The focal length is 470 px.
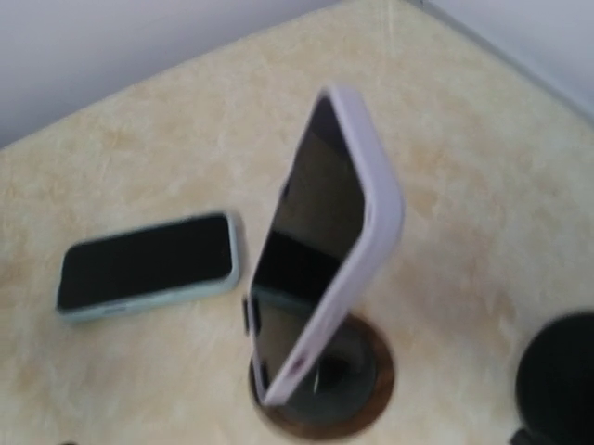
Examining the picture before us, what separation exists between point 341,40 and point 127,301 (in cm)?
38.2

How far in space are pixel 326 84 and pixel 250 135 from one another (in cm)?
10.3

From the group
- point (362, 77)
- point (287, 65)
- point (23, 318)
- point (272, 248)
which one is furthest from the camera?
point (287, 65)

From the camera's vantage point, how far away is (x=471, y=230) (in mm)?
349

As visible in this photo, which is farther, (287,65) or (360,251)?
(287,65)

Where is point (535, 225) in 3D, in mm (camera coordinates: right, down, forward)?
(188, 2, 342)

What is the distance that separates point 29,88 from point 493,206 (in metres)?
0.535

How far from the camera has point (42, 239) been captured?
412mm

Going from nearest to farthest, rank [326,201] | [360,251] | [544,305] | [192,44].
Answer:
[360,251] < [326,201] < [544,305] < [192,44]

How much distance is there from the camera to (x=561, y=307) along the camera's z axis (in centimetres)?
29.8

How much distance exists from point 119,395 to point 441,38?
1.605 ft

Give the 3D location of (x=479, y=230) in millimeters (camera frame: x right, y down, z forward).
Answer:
(143, 6, 348)

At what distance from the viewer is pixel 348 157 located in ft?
0.469

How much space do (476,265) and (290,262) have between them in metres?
0.188

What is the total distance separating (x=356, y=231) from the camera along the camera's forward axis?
134 mm

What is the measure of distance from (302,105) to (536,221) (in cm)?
24.9

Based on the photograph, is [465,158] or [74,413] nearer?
[74,413]

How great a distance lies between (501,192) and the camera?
0.366 metres

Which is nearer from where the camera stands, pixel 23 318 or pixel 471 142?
pixel 23 318

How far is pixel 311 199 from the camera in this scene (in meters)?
0.177

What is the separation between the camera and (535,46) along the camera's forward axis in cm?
45.7

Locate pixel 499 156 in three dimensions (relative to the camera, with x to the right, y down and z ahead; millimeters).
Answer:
(180, -58, 390)

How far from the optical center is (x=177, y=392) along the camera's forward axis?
12.01 inches
